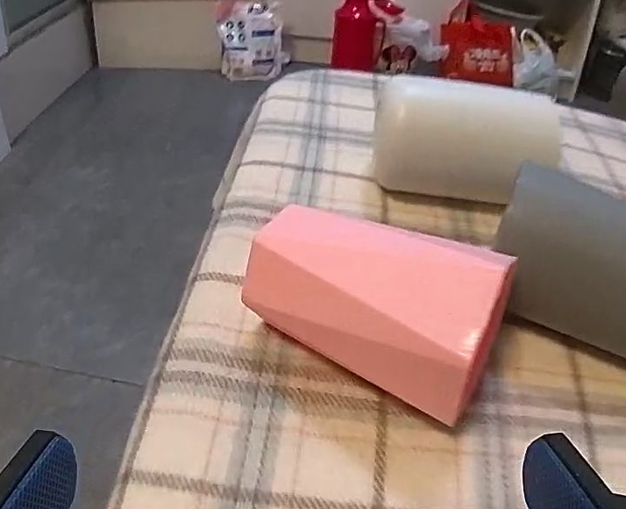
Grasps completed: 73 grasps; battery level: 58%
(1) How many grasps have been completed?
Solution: 73 grasps
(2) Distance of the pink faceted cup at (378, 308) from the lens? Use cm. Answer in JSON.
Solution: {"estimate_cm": 18.3}
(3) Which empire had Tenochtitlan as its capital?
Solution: The Aztec Empire
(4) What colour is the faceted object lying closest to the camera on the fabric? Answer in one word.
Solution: Pink
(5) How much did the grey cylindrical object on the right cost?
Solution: The photo doesn't show its price, so I can't tell.
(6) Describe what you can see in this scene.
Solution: Three cup-like objects, one pink, one cream and one grey, lie on their sides on a surface covered with plaid fabric. Behind it, several bags and a red container stand near the wall and a shelf. A grey floor is visible on the left, and two dark blue gripper tips show at the bottom corners.
